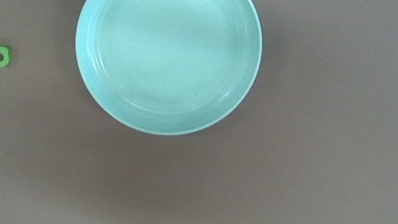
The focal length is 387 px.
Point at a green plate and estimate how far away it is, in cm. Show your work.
Pixel: (168, 43)
Edges: (75, 43), (261, 43)
Span in pixels = 261 - 75 = 186 px
Physical span ≈ 19.9 cm
Distance from the camera = focal length * physical span / span in pixels = 387 * 19.9 / 186 = 41.4 cm
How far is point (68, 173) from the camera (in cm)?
50.8
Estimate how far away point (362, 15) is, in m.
0.413
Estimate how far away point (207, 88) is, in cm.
44.8
